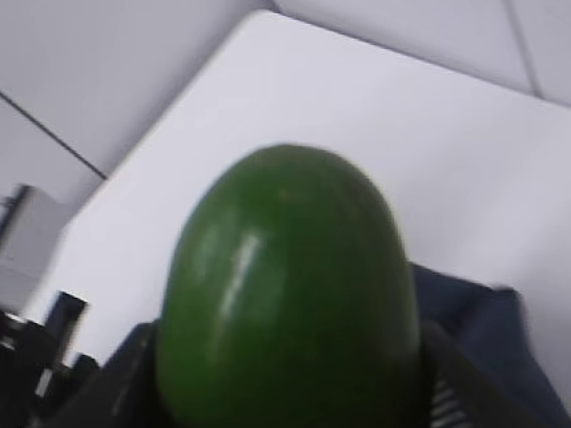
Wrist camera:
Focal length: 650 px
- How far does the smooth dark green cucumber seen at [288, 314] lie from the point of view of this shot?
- 8.7 centimeters.
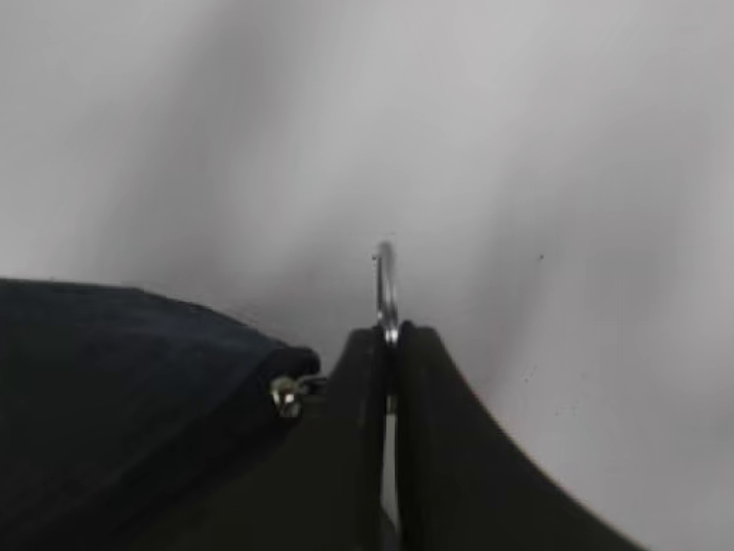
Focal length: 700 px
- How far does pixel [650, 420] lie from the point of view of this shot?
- 23.5 centimeters.
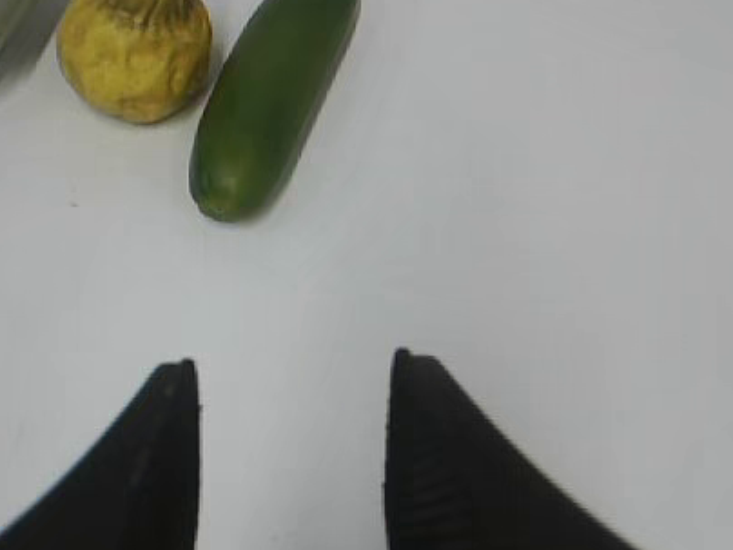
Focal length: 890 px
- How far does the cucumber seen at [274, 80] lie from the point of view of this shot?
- 40.1 centimeters.
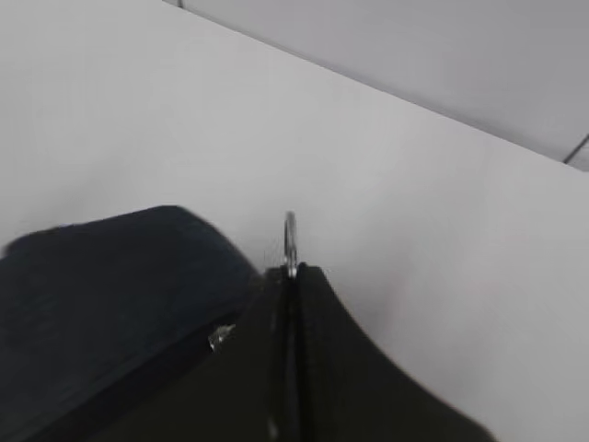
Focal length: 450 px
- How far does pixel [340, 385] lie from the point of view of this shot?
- 6.9 centimeters.
